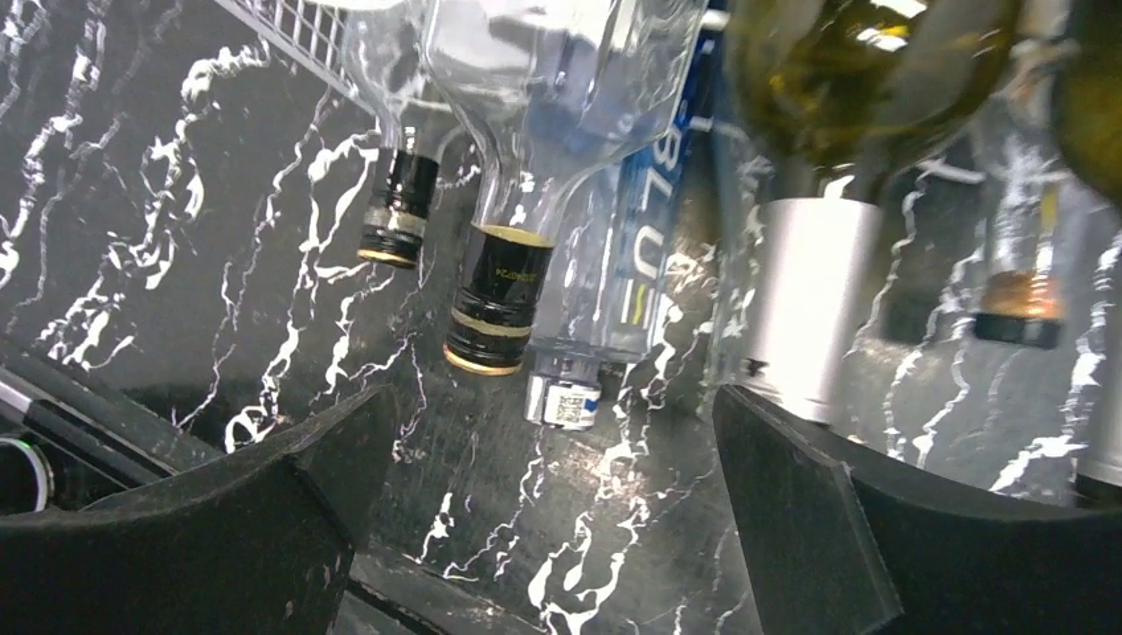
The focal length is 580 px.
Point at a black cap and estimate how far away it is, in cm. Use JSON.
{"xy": [394, 221], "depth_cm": 26.6}
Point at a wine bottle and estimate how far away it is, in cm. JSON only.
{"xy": [863, 76], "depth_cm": 13.6}
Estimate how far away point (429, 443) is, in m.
0.32
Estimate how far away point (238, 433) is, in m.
0.35
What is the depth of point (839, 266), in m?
0.15
